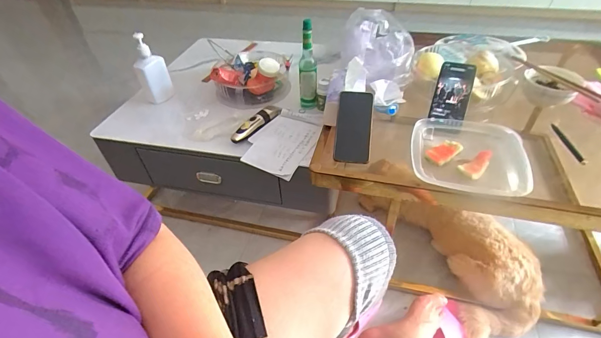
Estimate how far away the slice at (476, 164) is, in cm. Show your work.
Endpoints: (461, 172), (491, 152)
Physical size: about 7.2 cm
Size in the image = sqrt((491 - 461)^2 + (172 - 152)^2) = 36 px
Focal length: about 320 px
Distance from the camera = focal length * physical size / size in the image = 320 * 7.2 / 36 = 64.0 cm
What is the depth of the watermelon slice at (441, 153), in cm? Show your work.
Endpoints: (428, 160), (460, 144)
Physical size: about 7.6 cm
Size in the image = sqrt((460 - 428)^2 + (160 - 144)^2) = 36 px
Distance from the camera = focal length * physical size / size in the image = 320 * 7.6 / 36 = 67.6 cm
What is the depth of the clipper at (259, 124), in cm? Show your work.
Endpoints: (231, 141), (277, 106)
Physical size: about 15.5 cm
Size in the image = sqrt((277 - 231)^2 + (141 - 106)^2) = 58 px
Distance from the camera = focal length * physical size / size in the image = 320 * 15.5 / 58 = 85.5 cm
